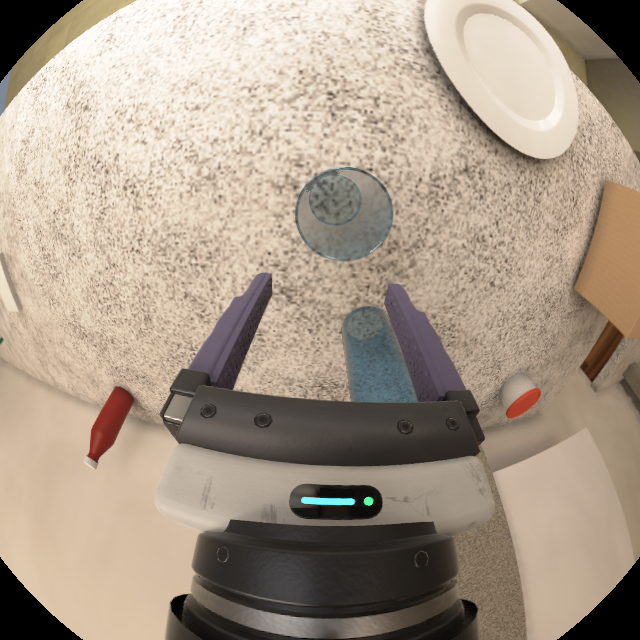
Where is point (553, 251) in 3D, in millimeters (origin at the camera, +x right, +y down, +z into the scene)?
(393, -115, 255)

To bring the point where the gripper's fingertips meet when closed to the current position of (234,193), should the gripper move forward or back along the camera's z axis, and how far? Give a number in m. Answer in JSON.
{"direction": "forward", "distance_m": 0.062}

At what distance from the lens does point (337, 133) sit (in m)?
0.19

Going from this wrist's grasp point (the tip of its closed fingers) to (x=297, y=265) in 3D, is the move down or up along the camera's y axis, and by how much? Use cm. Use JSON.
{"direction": "up", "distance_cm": 4.3}

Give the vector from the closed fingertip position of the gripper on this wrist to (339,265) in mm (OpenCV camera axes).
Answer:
(17, -43, 117)

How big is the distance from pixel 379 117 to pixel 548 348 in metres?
0.60

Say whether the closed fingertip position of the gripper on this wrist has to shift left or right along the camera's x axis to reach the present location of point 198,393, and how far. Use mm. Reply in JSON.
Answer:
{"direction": "left", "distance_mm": 41}

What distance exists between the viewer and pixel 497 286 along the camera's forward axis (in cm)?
29.8

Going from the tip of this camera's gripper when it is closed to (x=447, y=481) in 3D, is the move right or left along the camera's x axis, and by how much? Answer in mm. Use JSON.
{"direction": "right", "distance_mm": 23}

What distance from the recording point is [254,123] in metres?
0.18

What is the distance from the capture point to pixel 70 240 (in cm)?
22.8

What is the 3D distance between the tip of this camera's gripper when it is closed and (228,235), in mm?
165

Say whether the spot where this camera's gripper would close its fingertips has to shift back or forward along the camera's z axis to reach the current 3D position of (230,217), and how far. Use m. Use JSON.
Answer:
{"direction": "forward", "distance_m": 0.078}

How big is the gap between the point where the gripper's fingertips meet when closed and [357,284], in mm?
140

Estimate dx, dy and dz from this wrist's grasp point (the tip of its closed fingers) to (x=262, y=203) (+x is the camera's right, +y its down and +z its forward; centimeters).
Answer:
(-7.0, -10.6, 7.1)

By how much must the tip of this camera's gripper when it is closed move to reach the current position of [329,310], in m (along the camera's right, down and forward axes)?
(0.006, 0.010, 0.154)

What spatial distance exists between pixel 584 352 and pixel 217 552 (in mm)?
938

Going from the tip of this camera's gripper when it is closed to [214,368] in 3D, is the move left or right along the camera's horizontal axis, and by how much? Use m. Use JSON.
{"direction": "left", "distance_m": 0.046}

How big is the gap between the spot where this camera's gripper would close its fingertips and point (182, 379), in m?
0.12

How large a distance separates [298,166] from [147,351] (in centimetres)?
40.0
